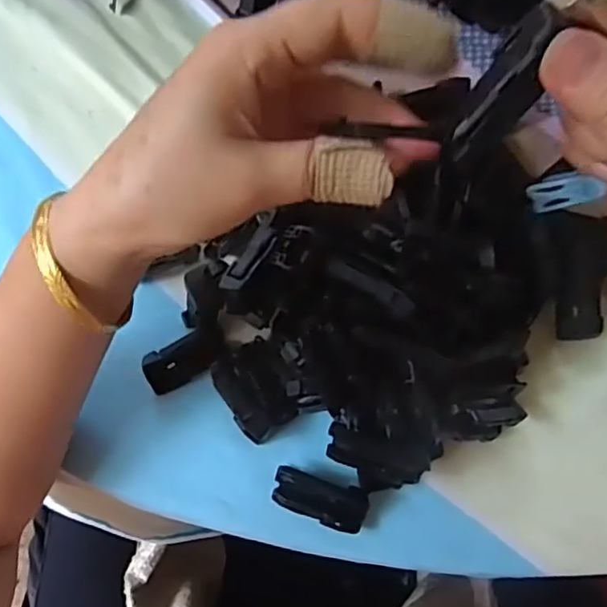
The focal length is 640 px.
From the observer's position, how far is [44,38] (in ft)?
1.333

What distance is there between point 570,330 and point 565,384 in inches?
1.11

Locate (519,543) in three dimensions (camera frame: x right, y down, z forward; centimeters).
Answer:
(10.6, 12.4, 32.2)

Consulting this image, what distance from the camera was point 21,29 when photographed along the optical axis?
40.6cm

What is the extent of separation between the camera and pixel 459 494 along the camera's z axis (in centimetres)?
32.8

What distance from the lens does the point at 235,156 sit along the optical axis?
21.7 centimetres

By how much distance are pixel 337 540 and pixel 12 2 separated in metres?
0.378

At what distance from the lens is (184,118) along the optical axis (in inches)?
8.43

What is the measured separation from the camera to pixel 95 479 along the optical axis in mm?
315

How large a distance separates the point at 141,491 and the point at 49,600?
0.339 metres

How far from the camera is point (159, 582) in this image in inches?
19.46

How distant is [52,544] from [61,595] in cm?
5.2

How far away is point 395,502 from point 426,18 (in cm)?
21.5

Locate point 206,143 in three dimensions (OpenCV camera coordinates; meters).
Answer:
(-0.033, -0.050, 0.214)

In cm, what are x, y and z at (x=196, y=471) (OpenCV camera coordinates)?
(-5.8, 9.1, 32.4)

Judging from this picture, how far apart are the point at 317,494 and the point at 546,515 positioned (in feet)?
0.396

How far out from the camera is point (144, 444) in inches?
12.82

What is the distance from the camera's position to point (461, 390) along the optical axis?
0.304 meters
